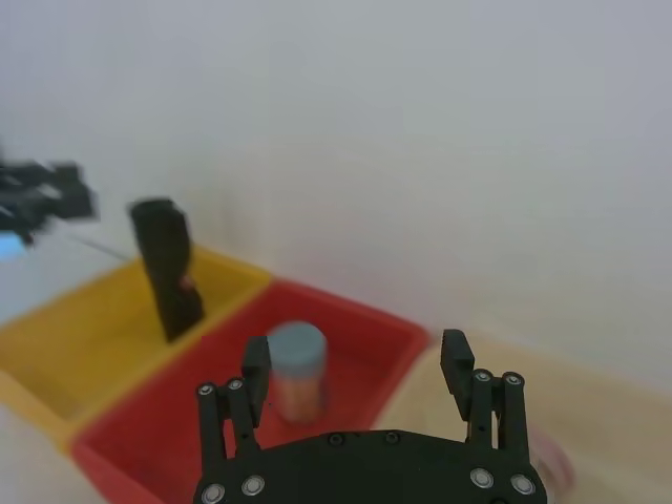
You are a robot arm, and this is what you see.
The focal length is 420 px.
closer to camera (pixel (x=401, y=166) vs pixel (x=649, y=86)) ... Pixel (x=649, y=86).
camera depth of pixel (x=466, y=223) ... 14 inches.
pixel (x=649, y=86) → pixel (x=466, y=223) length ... 6 inches.
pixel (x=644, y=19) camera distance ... 9 inches.
